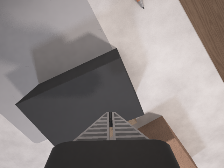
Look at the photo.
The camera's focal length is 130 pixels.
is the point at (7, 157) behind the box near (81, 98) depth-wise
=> Yep.
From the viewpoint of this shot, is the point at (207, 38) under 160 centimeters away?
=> Yep.
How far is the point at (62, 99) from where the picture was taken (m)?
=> 0.187 meters.
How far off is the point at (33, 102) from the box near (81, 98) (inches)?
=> 2.8 inches.
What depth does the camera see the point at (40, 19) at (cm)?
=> 20.7 centimeters.
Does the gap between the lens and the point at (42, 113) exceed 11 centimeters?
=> Yep.
